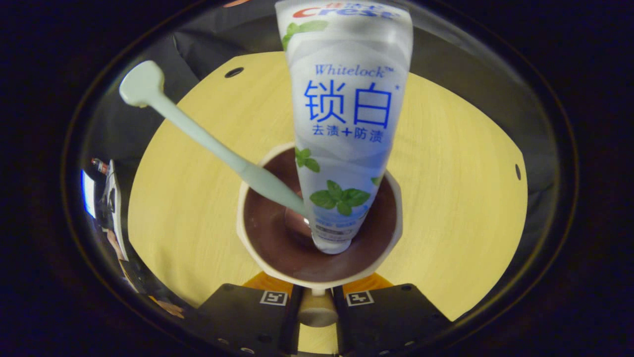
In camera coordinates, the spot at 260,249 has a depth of 0.089 m.
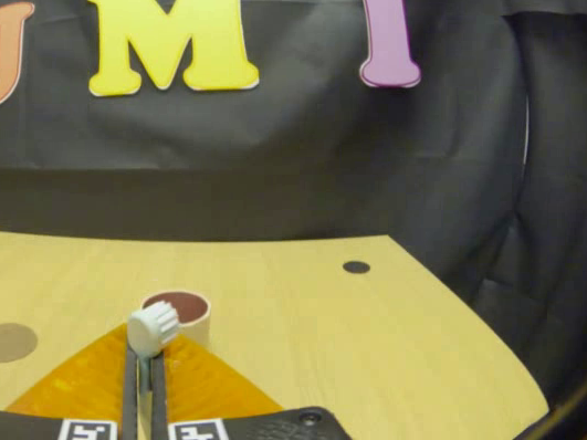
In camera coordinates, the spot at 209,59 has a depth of 0.640 m.
